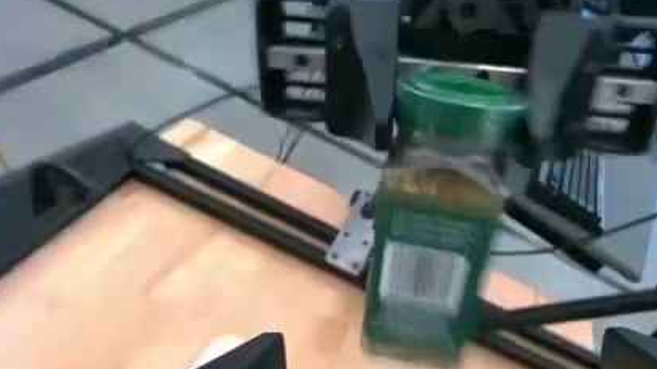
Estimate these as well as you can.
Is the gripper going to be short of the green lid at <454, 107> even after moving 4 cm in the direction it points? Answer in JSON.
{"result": true}

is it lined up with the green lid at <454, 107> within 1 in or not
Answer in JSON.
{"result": false}

